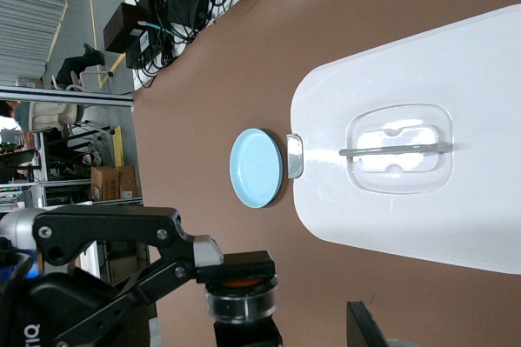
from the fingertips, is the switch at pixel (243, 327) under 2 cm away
no
